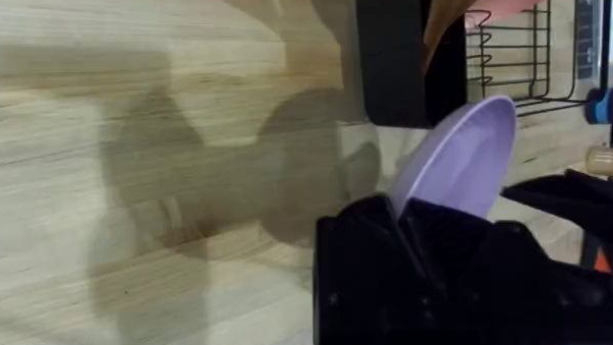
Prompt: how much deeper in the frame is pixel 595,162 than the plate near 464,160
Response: 53.1 cm

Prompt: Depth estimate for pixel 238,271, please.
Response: 38.3 cm

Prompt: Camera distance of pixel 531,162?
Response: 66.8 cm

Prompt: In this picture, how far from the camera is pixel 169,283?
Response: 34.6 cm

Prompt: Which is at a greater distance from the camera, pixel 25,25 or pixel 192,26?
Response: pixel 192,26

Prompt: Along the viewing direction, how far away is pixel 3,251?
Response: 27.6 cm

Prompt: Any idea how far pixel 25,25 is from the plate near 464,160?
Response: 32.3 cm

